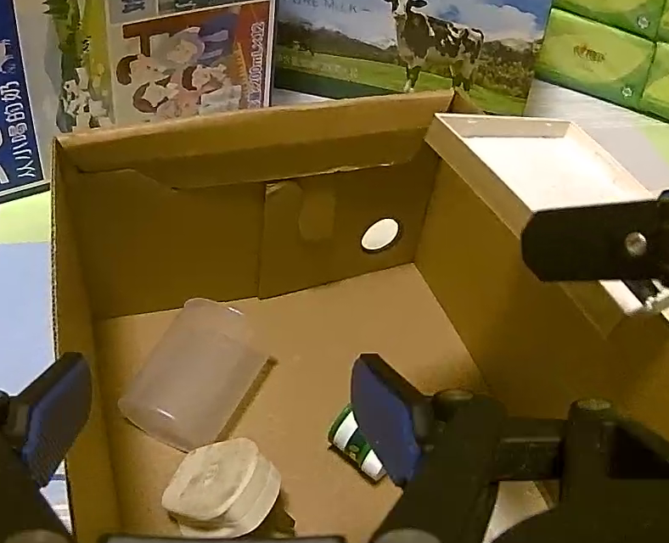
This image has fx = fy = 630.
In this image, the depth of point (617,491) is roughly 2.8 in.
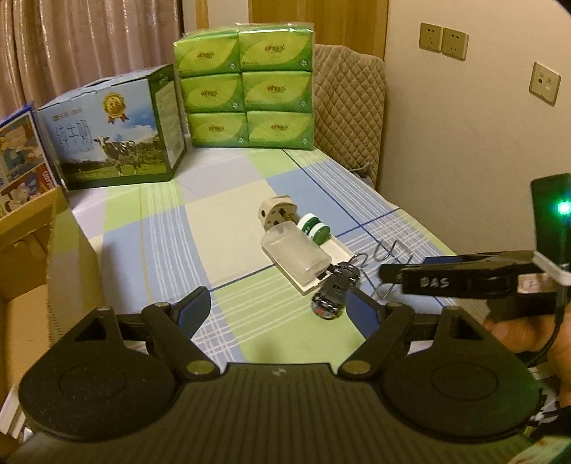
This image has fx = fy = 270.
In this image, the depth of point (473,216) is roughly 27.5 in.
